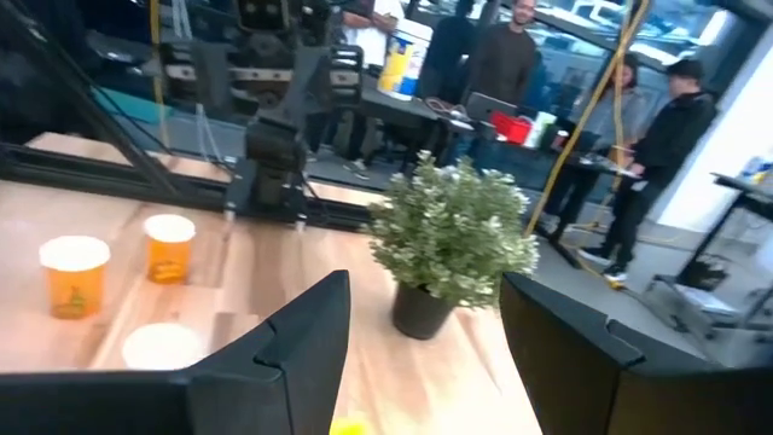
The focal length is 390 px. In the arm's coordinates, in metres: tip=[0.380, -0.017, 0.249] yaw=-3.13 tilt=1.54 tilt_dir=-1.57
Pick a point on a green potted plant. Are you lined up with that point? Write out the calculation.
Green potted plant: pixel (453, 242)
Going straight down, the gripper lands: below the image
Offset right in the image ≈ 0.080 m
Offset up in the image ≈ 0.264 m
Image right, in the arm's axes = (cos(yaw), sin(yaw)) = (cos(-3.13), sin(-3.13)) = (-1.000, -0.012)
Image up, in the arm's axes = (-sin(yaw), cos(yaw)) = (0.012, -1.000)
Move = offset right × image right + offset up × image up = 0.080 × (-1.000, -0.012) + 0.264 × (0.012, -1.000) = (-0.077, -0.265) m
Target = tip + move = (0.380, -0.017) + (-0.077, -0.265) = (0.303, -0.282) m
Length of the move = √((-0.077)² + (-0.265)²) = 0.276 m
Lined up (within 0.02 m)? 0.276 ≥ 0.02, so no
